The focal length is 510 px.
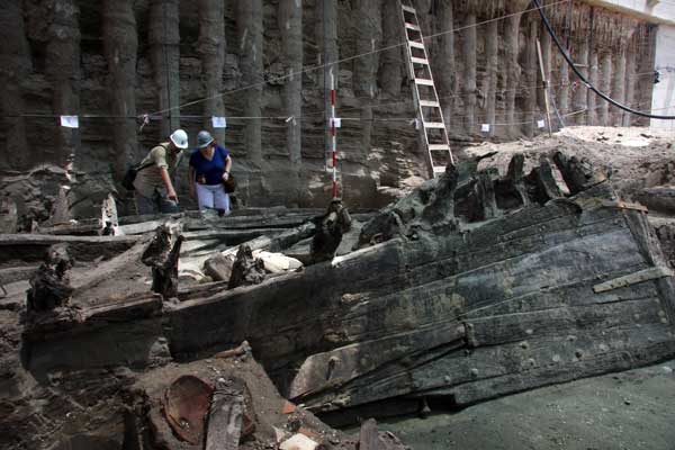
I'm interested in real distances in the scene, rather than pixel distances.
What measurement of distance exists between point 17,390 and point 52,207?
346 centimetres

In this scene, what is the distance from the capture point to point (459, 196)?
13.4ft

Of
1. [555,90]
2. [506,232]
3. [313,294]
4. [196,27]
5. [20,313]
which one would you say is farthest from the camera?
[555,90]

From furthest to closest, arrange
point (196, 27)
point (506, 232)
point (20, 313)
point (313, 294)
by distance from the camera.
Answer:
point (196, 27)
point (506, 232)
point (313, 294)
point (20, 313)

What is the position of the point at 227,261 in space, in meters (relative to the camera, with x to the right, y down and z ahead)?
(-0.71, 0.24, 3.28)

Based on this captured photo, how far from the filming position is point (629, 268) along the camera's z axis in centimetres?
396

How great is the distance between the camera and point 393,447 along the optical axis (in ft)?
8.13

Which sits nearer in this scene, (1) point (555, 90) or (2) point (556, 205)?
(2) point (556, 205)

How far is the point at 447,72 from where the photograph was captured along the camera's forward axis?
34.6 ft

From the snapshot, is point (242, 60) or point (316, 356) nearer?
point (316, 356)

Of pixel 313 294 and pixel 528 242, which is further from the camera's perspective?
pixel 528 242

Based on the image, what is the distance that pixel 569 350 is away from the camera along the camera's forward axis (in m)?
3.63

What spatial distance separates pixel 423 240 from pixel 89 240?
2.22 meters

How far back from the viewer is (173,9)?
22.4ft

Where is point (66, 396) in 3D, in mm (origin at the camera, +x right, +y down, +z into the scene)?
(-1244, 789, 2336)

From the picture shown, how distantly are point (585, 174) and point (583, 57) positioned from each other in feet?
40.2

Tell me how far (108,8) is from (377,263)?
5.41m

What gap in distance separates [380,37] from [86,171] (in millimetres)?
5606

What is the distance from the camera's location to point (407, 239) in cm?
345

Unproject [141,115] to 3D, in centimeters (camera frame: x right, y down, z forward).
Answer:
(-257, -144, 666)

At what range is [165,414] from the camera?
7.50 feet

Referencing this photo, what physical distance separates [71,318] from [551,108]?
13548 mm

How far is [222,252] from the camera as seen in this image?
3623 millimetres
